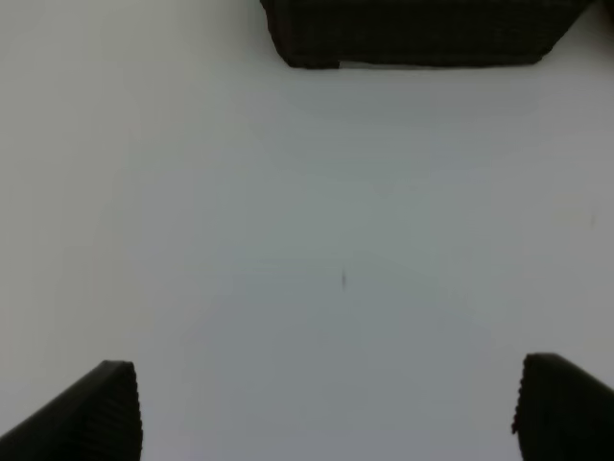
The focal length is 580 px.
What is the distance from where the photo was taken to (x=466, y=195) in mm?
444

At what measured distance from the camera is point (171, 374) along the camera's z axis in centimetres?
36.0

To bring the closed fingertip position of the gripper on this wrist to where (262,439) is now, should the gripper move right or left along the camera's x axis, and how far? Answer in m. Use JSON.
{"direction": "left", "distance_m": 0.033}

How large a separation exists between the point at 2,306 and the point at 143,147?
0.150 metres

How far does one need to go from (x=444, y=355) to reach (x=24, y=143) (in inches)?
13.42

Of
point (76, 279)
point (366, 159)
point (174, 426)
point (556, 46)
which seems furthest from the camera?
point (556, 46)

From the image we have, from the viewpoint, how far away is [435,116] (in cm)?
48.4

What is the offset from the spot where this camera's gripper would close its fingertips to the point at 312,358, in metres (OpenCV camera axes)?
(-0.003, 0.049, 0.247)

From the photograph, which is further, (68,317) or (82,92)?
(82,92)

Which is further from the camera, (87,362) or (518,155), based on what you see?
(518,155)

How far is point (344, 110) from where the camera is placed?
1.574ft

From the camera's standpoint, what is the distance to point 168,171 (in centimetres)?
43.7

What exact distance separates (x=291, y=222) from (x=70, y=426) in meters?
0.333

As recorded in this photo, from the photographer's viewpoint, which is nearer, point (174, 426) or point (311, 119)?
point (174, 426)

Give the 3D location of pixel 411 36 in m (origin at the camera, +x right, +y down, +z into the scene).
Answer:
(0.079, -0.158, 0.467)

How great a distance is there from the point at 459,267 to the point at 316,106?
17.7 centimetres

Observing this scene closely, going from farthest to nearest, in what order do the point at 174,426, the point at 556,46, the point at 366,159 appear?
the point at 556,46 > the point at 366,159 > the point at 174,426

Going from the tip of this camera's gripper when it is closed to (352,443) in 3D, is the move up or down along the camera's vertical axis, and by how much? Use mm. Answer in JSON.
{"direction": "down", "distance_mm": 94}

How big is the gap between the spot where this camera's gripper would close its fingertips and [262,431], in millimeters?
242

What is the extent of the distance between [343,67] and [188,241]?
210 millimetres

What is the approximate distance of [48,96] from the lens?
465mm

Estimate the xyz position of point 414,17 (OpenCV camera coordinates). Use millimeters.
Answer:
(78, -165, 447)

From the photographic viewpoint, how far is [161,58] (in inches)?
19.47

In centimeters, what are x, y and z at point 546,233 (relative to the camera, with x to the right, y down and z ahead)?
(17.2, 0.0, 43.2)

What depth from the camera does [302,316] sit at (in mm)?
385

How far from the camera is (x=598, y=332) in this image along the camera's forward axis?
1.292 ft

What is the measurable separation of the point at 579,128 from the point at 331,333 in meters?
0.281
